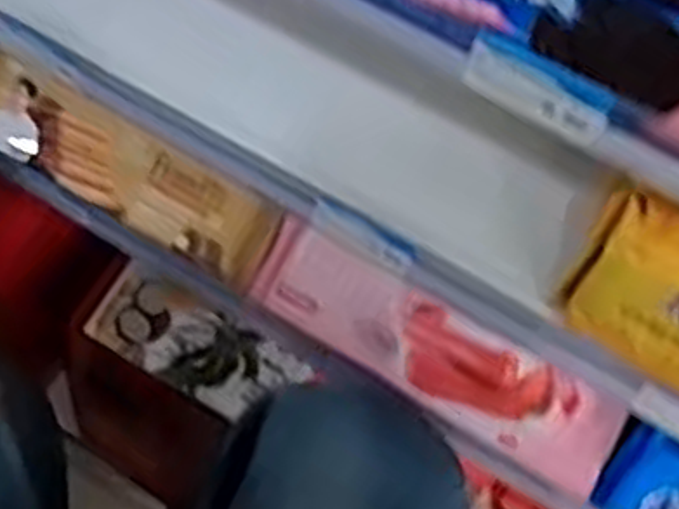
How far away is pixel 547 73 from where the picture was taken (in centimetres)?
39.8

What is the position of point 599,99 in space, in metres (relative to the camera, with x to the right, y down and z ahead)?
(0.086, -0.052, 0.395)

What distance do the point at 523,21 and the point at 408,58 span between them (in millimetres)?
211

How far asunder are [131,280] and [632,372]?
1.328 ft

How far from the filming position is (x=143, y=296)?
2.659 feet

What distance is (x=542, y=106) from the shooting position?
410 millimetres

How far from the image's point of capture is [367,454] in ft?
1.83

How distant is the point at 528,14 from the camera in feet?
1.25

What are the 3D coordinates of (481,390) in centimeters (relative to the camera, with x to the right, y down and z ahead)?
(7.5, 7.3, 64.8)

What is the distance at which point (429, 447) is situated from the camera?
2.007ft

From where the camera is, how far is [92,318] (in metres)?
0.80

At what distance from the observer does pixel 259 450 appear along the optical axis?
59.9 centimetres

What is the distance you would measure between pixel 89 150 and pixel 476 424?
0.895 ft

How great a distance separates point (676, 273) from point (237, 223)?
0.27 m

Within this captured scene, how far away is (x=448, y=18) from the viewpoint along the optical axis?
40.0 cm

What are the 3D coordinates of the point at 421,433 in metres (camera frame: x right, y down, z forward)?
(0.040, 0.092, 0.613)
